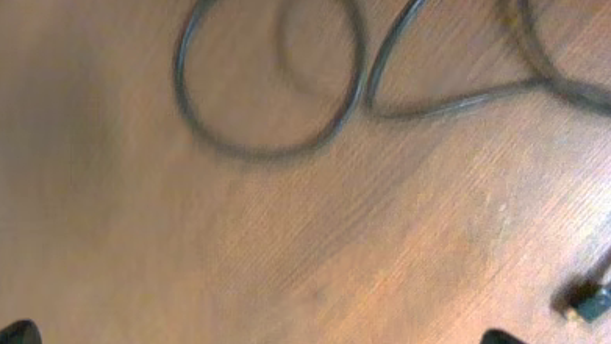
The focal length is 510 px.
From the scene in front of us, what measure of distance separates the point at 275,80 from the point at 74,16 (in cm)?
15.6

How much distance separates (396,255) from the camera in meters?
0.330

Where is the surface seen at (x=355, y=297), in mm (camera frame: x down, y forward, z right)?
(83, 337, 32)

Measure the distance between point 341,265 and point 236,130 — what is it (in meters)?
0.113

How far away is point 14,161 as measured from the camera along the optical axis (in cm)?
37.0

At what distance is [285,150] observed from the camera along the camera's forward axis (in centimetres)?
33.5

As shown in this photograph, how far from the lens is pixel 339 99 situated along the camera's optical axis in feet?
1.072

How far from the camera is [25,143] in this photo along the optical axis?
0.367m

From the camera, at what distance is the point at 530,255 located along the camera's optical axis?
318 mm

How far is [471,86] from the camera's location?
314 mm

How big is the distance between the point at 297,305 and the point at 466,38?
0.659 ft

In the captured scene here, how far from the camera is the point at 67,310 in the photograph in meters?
0.374

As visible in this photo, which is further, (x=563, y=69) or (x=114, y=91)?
(x=114, y=91)

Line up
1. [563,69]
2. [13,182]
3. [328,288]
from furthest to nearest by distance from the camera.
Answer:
[13,182] > [328,288] > [563,69]

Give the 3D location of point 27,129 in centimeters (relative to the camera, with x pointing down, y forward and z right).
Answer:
(-3.2, 36.5, -21.0)

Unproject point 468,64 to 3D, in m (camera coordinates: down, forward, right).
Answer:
(-0.064, 0.313, 0.097)

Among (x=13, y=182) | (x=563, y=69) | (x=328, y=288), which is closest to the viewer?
(x=563, y=69)

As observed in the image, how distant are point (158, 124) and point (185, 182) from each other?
0.045m

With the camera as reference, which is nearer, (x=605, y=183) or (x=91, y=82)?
(x=605, y=183)

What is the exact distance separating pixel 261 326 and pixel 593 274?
208mm

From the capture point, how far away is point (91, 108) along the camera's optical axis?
35.5cm

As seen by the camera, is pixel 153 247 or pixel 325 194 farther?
pixel 153 247

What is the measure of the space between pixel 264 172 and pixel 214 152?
1.48 inches
